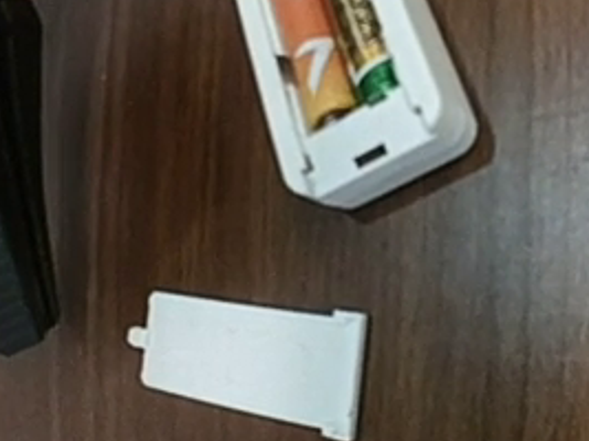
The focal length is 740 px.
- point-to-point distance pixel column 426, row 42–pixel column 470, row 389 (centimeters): 6.7
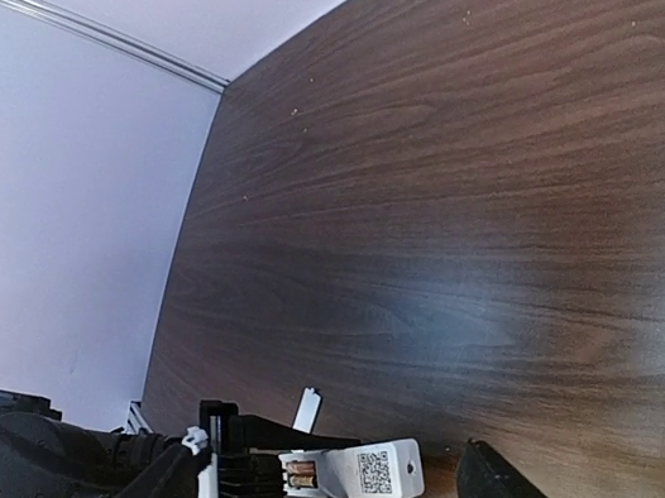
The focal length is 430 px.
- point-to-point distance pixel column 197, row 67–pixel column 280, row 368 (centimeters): 73.0
